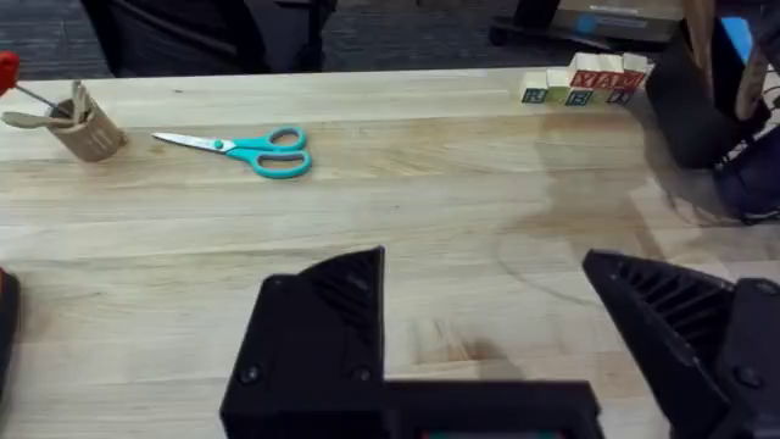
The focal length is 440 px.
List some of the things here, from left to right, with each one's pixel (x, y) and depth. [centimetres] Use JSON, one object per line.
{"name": "wooden spoon", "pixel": [20, 120], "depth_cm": 47.8}
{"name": "wooden cup", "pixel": [95, 139], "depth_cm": 53.2}
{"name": "black office chair", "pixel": [137, 38], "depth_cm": 108.8}
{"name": "teal scissors", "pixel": [254, 151], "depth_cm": 55.9}
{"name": "wooden letter block", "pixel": [534, 87], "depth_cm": 59.6}
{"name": "wooden letter block", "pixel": [558, 79], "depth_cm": 59.8}
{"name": "wooden letter block", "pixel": [577, 96], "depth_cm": 60.8}
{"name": "wooden letter block", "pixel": [584, 68], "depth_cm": 57.0}
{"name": "wooden letter block", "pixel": [600, 96], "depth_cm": 61.0}
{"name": "wooden letter block", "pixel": [611, 66], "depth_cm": 57.4}
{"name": "wooden letter block", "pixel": [617, 95], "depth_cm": 60.9}
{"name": "wooden letter block", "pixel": [635, 66], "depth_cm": 57.4}

